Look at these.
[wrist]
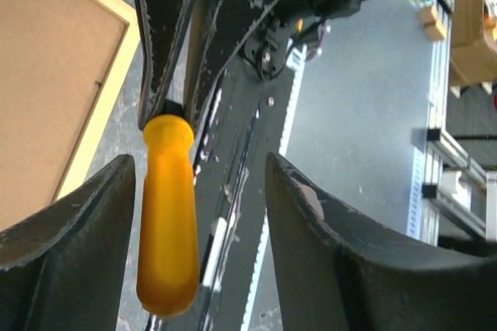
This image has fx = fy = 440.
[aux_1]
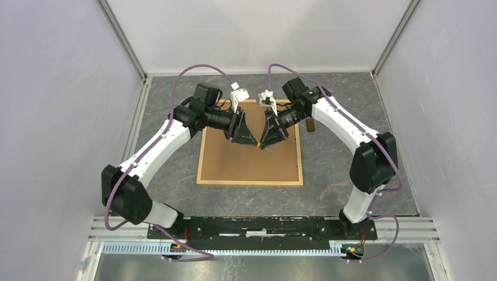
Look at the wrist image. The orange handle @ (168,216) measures 1.5 cm across.
